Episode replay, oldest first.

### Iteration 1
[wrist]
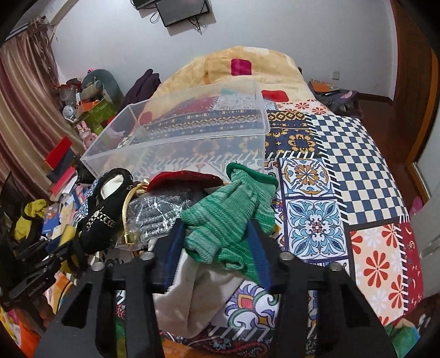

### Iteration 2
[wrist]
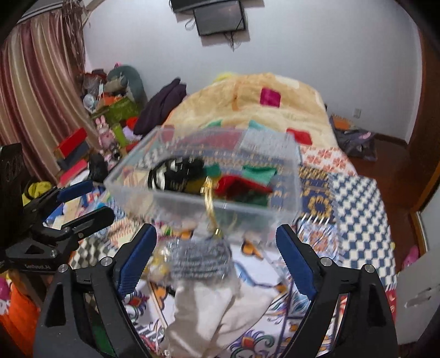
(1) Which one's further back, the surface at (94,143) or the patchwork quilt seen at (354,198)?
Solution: the surface at (94,143)
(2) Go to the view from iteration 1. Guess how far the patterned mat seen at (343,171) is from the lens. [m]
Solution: 0.176 meters
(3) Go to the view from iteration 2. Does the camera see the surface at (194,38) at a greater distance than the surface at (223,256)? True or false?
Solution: true
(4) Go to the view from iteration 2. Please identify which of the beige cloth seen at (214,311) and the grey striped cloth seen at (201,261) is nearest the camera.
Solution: the beige cloth
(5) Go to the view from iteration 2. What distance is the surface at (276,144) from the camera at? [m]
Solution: 0.278 meters
